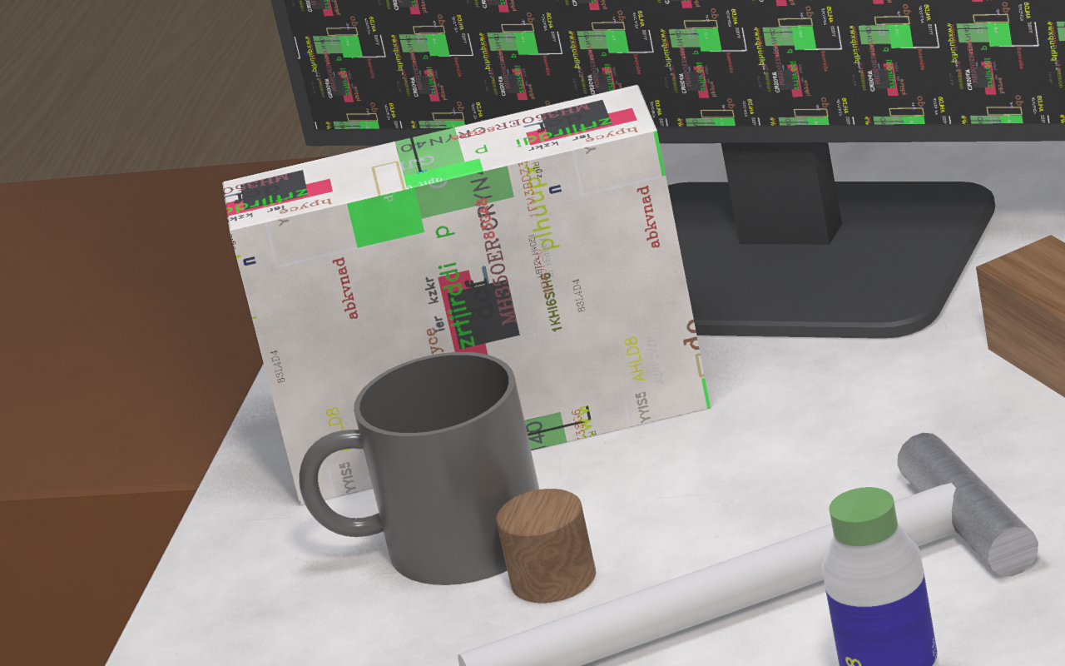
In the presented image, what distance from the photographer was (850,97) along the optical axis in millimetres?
2057

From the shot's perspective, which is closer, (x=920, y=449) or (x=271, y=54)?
(x=920, y=449)

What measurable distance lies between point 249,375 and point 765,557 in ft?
4.207

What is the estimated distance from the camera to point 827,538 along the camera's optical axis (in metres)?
1.820

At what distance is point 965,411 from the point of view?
6.395 feet

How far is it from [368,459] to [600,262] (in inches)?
6.71

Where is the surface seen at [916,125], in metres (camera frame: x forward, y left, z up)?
(2.052, -0.213, 0.115)

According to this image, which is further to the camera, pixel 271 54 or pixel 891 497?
pixel 271 54

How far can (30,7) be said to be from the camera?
16.809 feet

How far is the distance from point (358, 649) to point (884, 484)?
0.930ft

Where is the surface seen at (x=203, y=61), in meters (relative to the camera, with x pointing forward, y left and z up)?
(4.838, 0.430, 0.355)

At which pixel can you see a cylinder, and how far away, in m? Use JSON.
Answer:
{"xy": [546, 545], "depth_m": 1.845}

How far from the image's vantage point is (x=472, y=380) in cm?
192.6

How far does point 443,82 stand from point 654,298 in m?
0.251

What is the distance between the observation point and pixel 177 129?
4.660 meters

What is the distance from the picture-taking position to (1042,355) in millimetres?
1947

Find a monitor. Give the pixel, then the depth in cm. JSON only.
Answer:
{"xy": [740, 97], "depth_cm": 208.3}

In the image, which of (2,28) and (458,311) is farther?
(2,28)

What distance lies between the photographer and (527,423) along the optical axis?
6.536 feet
